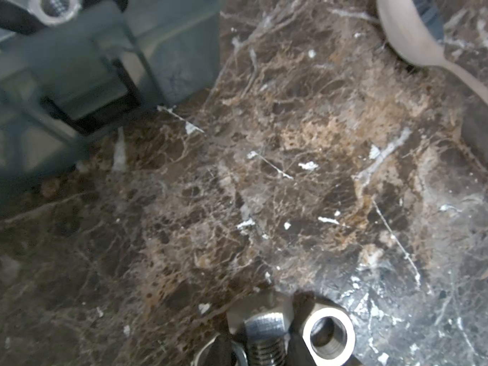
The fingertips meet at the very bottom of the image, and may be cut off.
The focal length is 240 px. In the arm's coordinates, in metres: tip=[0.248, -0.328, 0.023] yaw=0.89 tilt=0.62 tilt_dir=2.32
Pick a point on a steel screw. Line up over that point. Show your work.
Steel screw: at (267, 365)
Spot straight below the gripper: (255, 351)
Gap right in the image ≈ 0.004 m
Gap up in the image ≈ -0.003 m
Image right, in the arm's axes = (cos(yaw), sin(yaw)) = (cos(0.89), sin(0.89)) = (0.629, 0.777)
Image up, in the arm's axes = (-sin(yaw), cos(yaw)) = (-0.777, 0.629)
Move = gap right · image right + gap up · image up = 0.004 · (0.629, 0.777) + (-0.003) · (-0.777, 0.629) = (0.005, 0.001) m
Goal = tip + move = (0.248, -0.328) + (0.005, 0.001) = (0.253, -0.327) m
Length of the move = √(0.005² + 0.001²) = 0.005 m
Lined up to begin with (within 0.02 m)? 0.005 < 0.02, so yes
